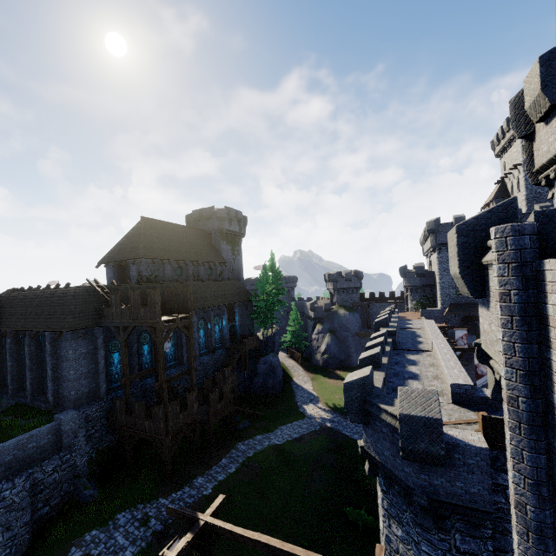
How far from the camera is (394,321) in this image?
91.3 feet

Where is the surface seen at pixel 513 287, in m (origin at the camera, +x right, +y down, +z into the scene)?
(4.31, 0.18, 5.08)

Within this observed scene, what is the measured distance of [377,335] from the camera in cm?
2180

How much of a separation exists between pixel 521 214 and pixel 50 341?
5156 centimetres

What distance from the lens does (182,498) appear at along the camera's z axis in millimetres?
17875

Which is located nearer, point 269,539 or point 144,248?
point 269,539

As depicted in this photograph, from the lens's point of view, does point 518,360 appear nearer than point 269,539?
Yes

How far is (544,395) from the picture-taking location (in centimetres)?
498

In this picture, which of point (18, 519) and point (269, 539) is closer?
point (269, 539)

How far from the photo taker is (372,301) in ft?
193

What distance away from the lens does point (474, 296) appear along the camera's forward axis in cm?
662

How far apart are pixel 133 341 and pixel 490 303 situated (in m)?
26.0

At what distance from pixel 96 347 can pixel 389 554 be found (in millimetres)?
22595

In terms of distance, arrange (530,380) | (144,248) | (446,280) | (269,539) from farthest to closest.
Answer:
1. (446,280)
2. (144,248)
3. (269,539)
4. (530,380)

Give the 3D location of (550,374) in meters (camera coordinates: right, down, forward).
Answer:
(4.66, 1.66, 4.75)

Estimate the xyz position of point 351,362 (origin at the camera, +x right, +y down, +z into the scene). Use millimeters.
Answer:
(13376, 15434, 50656)

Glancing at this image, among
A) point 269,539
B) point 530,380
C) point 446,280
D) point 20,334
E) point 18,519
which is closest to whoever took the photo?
point 530,380

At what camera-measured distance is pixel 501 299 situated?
5281 mm

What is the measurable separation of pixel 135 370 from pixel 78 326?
21.4 feet

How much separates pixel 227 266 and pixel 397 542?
3745cm

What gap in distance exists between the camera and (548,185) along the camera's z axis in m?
11.2

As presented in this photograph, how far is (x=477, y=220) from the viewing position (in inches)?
259

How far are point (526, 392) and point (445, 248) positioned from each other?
39947 mm
